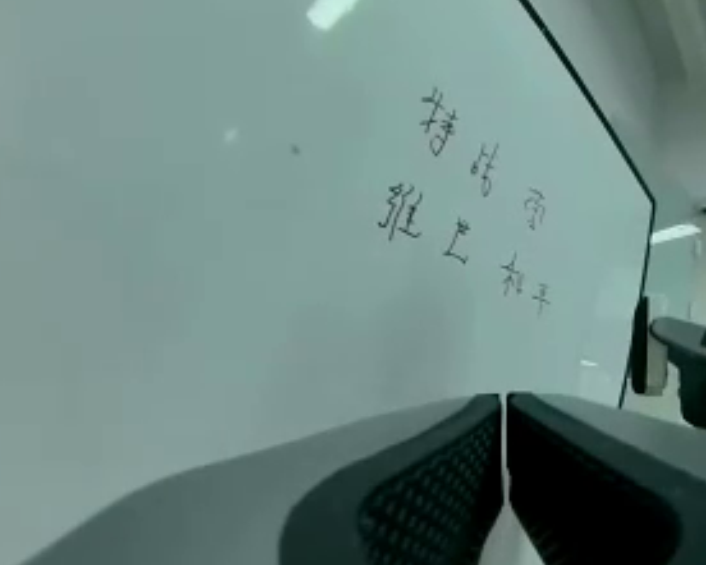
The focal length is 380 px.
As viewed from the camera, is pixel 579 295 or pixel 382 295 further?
pixel 579 295

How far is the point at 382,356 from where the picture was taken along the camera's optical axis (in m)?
0.371

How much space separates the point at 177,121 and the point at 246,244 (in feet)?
0.332

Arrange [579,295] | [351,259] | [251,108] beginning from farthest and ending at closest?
[579,295], [351,259], [251,108]

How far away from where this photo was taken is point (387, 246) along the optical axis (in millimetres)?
366

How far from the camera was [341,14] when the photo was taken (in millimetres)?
316

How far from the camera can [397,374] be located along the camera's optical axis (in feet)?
1.252

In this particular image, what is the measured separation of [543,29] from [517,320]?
0.451 metres

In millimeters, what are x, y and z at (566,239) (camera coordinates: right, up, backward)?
(321, 61, -525)

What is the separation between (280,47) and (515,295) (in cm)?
38.4

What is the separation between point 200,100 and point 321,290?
17.3 centimetres

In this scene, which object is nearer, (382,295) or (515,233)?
(382,295)

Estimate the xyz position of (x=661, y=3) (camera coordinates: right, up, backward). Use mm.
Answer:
(1717, 1670, -1406)

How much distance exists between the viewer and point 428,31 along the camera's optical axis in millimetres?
365

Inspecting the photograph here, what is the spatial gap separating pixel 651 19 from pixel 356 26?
2.541 meters

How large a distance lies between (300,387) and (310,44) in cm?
28.7

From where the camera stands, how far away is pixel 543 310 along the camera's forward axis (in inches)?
19.76

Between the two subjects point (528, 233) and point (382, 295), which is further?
point (528, 233)

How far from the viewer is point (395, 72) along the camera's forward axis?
1.153ft

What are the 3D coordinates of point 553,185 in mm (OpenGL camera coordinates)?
(288, 140, -499)

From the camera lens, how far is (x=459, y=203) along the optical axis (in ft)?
1.335

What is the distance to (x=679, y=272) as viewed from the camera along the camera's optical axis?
139.2cm

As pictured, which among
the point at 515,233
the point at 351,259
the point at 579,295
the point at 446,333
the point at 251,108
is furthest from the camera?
the point at 579,295
